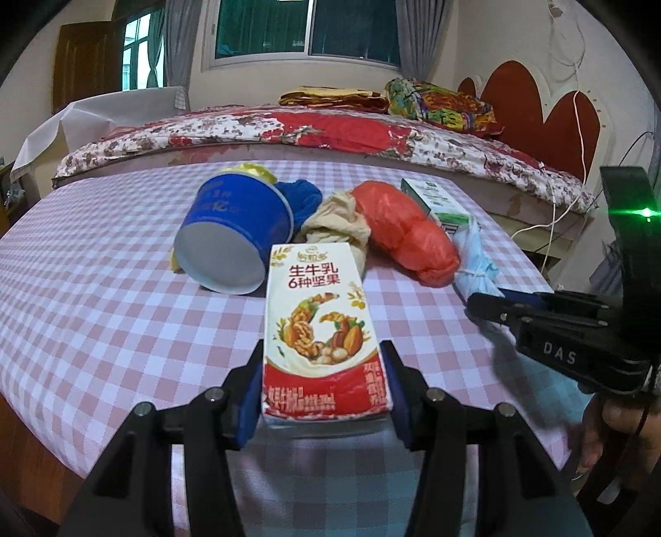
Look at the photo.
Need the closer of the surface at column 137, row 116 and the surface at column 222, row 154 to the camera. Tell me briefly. The surface at column 222, row 154 is nearer the lens.
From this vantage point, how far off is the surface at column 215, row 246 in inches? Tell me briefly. It's about 5.9 inches away.
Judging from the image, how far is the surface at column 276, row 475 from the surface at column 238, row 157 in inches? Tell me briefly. About 21.8 inches.
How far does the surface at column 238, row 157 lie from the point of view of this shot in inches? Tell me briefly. Roughly 18.9 inches from the viewpoint.
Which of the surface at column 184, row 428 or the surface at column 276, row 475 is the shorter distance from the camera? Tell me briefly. The surface at column 184, row 428, by the look of it.
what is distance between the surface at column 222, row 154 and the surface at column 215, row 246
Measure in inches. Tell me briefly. They're about 17.4 inches apart.
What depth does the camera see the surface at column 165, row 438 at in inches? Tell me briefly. Roughly 2.4 inches from the viewpoint.
